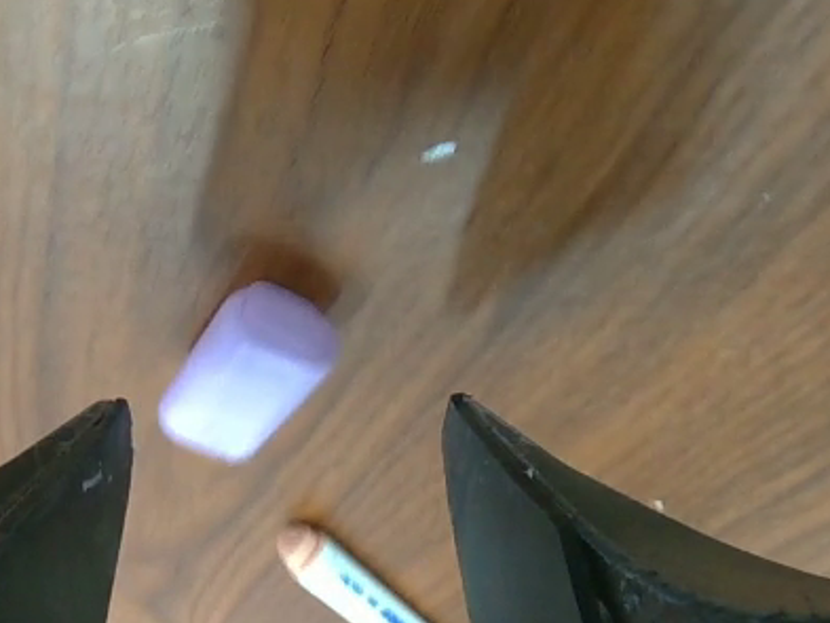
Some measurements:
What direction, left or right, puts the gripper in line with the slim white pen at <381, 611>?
Right.
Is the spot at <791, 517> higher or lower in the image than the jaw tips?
Lower.
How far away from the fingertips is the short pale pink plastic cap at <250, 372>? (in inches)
About 0.4 inches.
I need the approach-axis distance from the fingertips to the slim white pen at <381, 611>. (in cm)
About 0.6 centimeters.
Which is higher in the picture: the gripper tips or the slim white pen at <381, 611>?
The gripper tips.
